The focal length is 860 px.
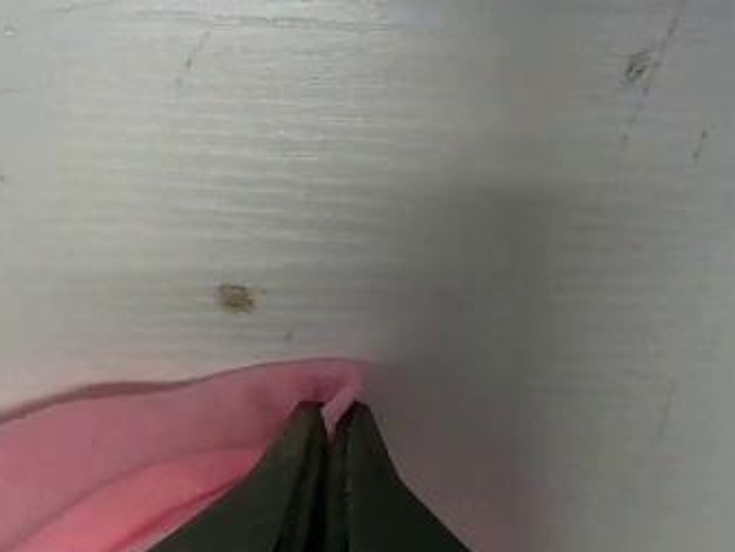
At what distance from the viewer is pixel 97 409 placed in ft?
0.510

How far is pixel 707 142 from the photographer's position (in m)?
0.128

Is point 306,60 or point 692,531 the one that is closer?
point 306,60

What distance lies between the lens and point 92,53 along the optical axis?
0.134 metres

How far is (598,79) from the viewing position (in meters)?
0.127

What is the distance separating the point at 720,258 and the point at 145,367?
0.325ft

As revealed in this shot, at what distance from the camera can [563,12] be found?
124 mm

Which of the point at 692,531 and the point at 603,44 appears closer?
the point at 603,44

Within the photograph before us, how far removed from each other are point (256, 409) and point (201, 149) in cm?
4.6

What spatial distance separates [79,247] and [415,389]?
6.3 cm

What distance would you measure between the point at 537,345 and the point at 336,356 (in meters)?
0.034

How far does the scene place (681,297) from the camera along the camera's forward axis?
0.137 m

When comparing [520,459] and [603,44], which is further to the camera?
[520,459]

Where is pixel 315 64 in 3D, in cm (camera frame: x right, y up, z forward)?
(-0.8, 3.2, 13.1)

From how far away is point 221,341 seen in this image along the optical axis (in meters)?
0.149

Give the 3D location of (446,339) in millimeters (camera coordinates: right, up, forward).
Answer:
(13, -11, 144)

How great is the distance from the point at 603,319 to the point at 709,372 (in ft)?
0.067

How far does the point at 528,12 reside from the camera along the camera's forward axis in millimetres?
125

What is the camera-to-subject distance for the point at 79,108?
13.8 cm

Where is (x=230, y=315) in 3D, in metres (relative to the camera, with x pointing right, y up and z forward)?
(-0.024, -0.007, 0.147)
